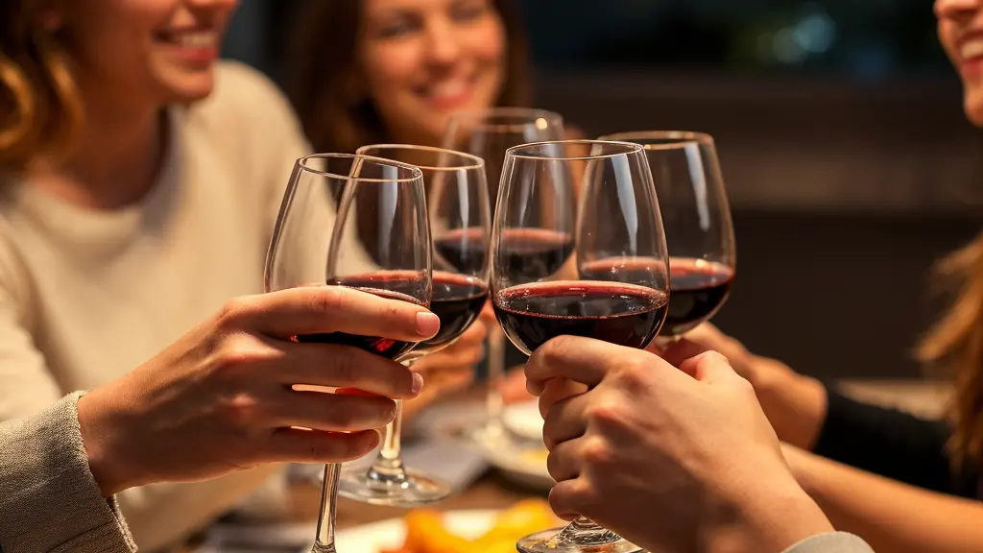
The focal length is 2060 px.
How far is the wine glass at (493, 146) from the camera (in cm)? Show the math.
Edge pixels: (548, 111), (475, 429)
Physical span ~ 20.0 cm
Apparent span = sqrt((548 - 475)**2 + (429 - 111)**2) = 326 px
Depth = focal length * physical span / apparent span = 2060 * 20.0 / 326 = 126.4 cm
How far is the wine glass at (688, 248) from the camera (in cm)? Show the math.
Edge pixels: (632, 131), (691, 330)
Physical span ~ 11.7 cm
Apparent span = sqrt((691 - 632)**2 + (330 - 131)**2) = 208 px
Depth = focal length * physical span / apparent span = 2060 * 11.7 / 208 = 115.9 cm
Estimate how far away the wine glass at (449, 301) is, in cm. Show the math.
Edge pixels: (426, 145), (408, 506)
Physical span ~ 18.8 cm
Apparent span = sqrt((426 - 408)**2 + (506 - 145)**2) = 361 px
Depth = focal length * physical span / apparent span = 2060 * 18.8 / 361 = 107.3 cm
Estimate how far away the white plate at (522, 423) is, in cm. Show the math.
Edge pixels: (500, 420), (543, 420)
Physical span ~ 3.1 cm
Apparent span = 543 - 500 = 43 px
Depth = focal length * physical span / apparent span = 2060 * 3.1 / 43 = 148.5 cm
